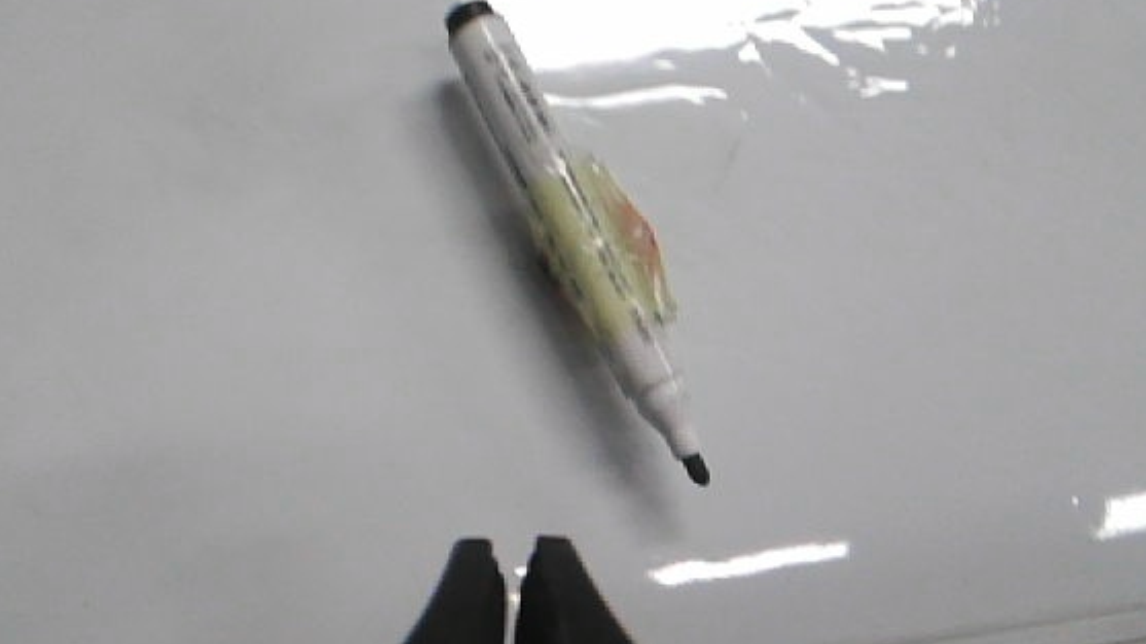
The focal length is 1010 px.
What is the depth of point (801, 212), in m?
0.278
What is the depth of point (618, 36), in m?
0.285
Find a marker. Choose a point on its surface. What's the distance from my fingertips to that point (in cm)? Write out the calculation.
Where the fingertips would meet: at (508, 611), depth ~ 11.6 cm
Marker: at (595, 239), depth ~ 24.4 cm
Ahead = object depth - fingertip depth = 24.4 - 11.6 = 12.8 cm
Right of the fingertips ~ 2.1 cm
Down from the fingertips ~ -5.3 cm
Straight-line distance = sqrt(ahead**2 + right**2 + down**2) = sqrt(12.8**2 + 2.1**2 + (-5.3)**2) = 14.0 cm
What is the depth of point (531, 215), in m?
0.251
